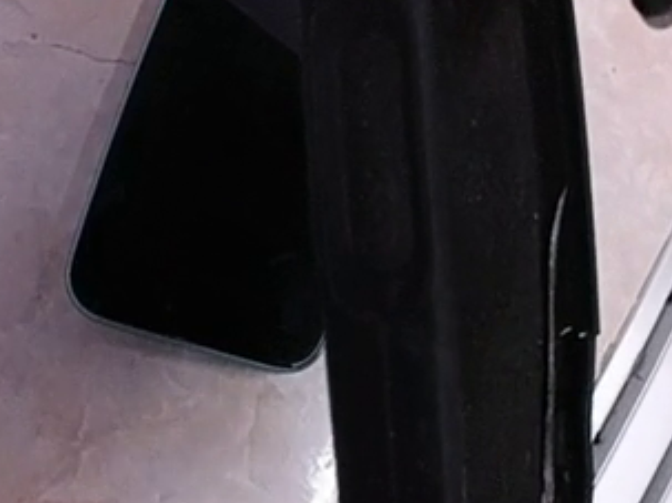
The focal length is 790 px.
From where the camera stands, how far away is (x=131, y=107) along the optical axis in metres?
0.20

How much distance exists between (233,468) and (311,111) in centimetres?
15.9

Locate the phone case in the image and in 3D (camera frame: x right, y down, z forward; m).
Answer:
[438,204], at (0.008, -0.004, 0.060)

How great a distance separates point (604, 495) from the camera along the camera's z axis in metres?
0.24

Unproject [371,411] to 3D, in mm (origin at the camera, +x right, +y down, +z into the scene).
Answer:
(3, 13, 63)

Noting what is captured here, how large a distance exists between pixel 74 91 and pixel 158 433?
95mm

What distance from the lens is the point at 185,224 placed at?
0.20 meters

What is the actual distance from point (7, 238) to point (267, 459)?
0.09 m

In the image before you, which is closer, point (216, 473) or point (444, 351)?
point (444, 351)

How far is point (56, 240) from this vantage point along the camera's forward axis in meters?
0.20

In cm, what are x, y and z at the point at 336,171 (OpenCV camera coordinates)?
(0.0, -0.6, 6.2)

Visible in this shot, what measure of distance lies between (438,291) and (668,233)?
22.9 centimetres

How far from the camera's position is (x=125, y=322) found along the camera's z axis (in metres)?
0.19

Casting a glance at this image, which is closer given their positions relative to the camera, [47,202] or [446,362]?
[446,362]

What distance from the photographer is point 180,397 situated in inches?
7.98

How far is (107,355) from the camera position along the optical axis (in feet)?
0.65

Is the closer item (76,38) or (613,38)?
(76,38)

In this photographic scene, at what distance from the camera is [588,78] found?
26.0 centimetres
